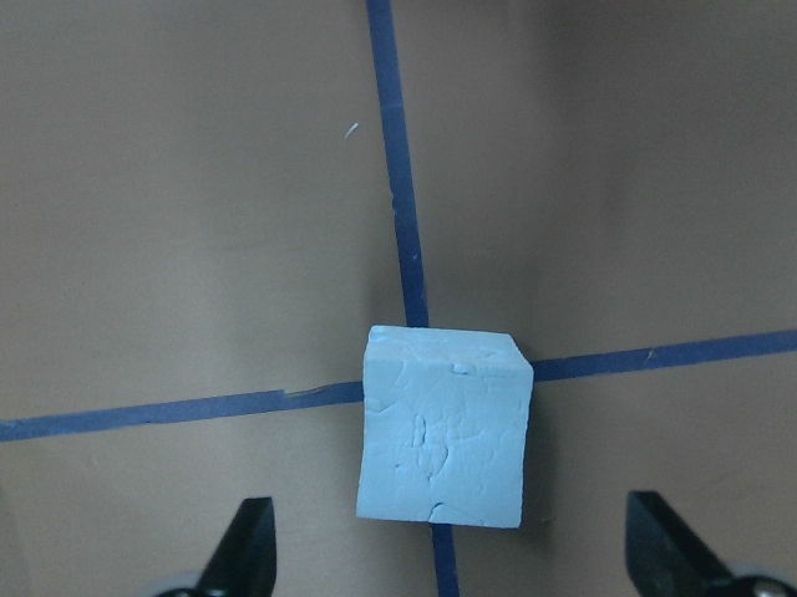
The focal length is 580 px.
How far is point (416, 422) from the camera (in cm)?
19.9
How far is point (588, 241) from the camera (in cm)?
24.4
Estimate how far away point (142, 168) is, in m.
0.243
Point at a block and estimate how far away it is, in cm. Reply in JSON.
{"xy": [446, 391], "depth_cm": 19.8}
